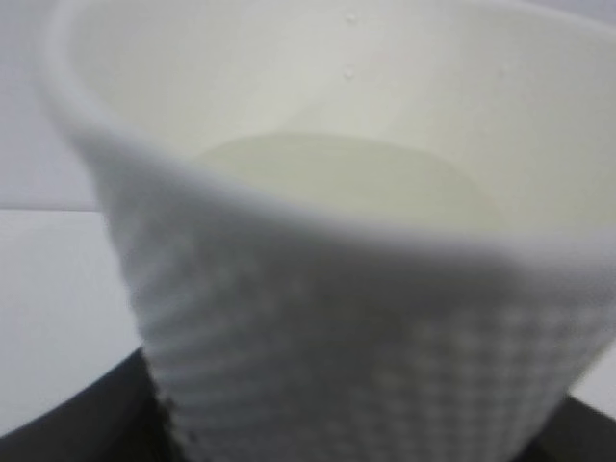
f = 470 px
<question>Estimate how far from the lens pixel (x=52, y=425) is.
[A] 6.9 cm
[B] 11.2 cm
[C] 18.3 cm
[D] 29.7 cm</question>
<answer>A</answer>
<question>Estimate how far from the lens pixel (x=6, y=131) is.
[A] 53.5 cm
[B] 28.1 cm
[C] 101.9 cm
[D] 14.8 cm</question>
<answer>B</answer>
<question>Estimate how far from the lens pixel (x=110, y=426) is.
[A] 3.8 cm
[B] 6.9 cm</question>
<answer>B</answer>
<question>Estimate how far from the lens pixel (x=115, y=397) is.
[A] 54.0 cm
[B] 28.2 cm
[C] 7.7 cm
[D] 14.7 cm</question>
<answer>C</answer>
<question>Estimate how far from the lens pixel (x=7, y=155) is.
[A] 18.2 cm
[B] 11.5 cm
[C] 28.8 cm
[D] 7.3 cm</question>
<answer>C</answer>
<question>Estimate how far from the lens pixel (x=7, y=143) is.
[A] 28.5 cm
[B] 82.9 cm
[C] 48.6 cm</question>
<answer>A</answer>
